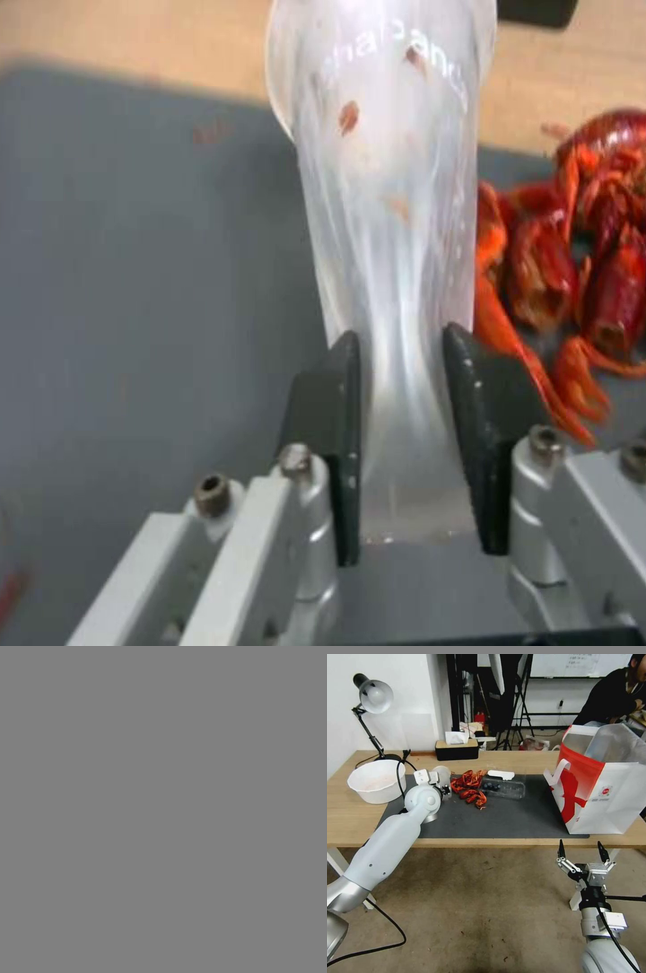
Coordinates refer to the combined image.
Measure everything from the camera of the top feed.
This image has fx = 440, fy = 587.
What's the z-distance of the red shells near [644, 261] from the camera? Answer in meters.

0.175 meters.

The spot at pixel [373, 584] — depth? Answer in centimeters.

13.4 centimeters.

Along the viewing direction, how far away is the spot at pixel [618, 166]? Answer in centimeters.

19.5 centimeters.

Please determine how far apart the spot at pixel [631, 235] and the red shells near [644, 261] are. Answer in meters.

0.011 meters.

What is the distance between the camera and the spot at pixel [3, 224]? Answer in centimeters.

20.5 centimeters.

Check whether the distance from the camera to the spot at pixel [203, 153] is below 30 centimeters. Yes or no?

Yes.

